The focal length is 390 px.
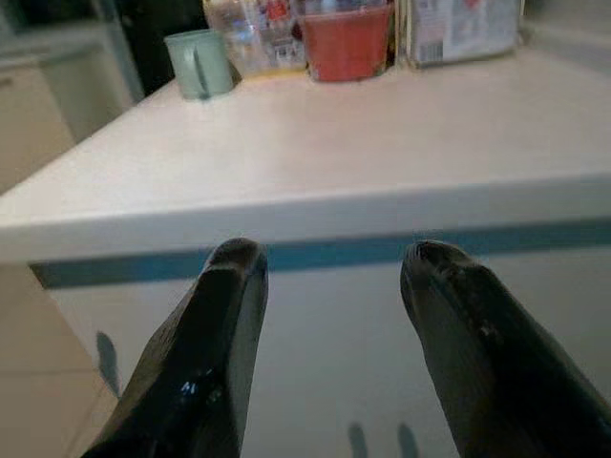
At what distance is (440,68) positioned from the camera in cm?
51.0

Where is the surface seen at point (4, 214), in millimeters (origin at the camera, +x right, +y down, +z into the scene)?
(-229, -8, 290)

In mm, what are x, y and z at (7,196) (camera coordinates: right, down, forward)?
(-254, -24, 324)

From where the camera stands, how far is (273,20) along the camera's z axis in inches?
22.80

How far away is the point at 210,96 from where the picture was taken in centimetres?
54.2

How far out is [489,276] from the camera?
0.076m

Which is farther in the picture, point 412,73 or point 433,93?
point 412,73

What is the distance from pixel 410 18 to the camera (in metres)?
0.494

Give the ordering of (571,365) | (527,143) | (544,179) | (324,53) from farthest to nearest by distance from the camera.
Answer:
1. (324,53)
2. (527,143)
3. (544,179)
4. (571,365)

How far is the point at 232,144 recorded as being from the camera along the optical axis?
0.360 m

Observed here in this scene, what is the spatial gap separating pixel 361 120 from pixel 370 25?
0.178 meters

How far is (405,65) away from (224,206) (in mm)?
406

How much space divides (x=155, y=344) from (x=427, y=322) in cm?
5.7

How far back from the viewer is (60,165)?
1.240ft

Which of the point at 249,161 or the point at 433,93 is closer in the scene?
the point at 249,161

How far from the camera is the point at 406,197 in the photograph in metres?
0.246

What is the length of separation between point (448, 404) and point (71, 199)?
0.307 metres

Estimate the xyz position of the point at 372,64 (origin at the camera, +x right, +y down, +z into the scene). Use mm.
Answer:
(87, -210, 503)

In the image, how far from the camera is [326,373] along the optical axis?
370 mm

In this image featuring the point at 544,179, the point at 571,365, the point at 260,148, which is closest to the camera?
the point at 571,365

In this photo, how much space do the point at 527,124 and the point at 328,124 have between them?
17.0cm

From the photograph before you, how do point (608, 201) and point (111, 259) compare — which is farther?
point (111, 259)

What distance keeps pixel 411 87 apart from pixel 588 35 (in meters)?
0.187
